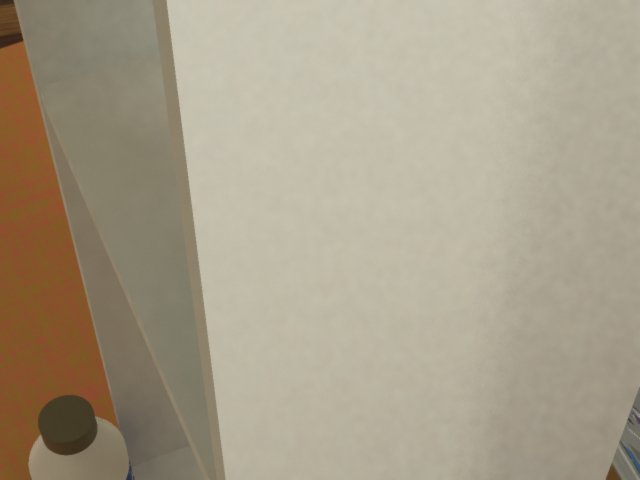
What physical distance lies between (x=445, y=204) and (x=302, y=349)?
0.054 m

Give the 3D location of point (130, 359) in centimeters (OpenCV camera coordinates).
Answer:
(-10.8, 6.8, 65.2)

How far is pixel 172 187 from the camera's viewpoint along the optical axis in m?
0.453

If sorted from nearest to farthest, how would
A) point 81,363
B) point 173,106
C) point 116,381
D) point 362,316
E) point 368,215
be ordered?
point 173,106
point 368,215
point 362,316
point 116,381
point 81,363

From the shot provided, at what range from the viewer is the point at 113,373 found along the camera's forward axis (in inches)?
25.78

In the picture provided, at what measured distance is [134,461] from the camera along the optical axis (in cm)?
72.7

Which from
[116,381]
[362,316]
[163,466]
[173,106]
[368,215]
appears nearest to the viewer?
[173,106]

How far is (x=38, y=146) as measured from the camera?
3.083 ft

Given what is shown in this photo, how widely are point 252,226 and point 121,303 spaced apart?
373 mm

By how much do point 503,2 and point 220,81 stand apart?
0.063 metres

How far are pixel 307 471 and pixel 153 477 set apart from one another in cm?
40.3

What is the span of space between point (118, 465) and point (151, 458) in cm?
9.7

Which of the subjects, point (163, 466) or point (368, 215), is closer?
point (368, 215)

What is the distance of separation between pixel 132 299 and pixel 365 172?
17.9 centimetres

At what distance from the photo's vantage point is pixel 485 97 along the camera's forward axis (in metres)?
0.257

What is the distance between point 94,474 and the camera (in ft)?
2.053

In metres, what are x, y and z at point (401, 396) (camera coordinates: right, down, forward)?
(0.024, 0.046, 0.336)

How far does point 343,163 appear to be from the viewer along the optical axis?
0.253 metres

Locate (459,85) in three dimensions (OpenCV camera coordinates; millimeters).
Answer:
(30, -34, 251)

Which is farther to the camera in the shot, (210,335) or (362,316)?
(362,316)

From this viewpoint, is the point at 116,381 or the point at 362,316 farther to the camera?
the point at 116,381

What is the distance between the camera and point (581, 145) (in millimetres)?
286

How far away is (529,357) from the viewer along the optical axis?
0.353 meters
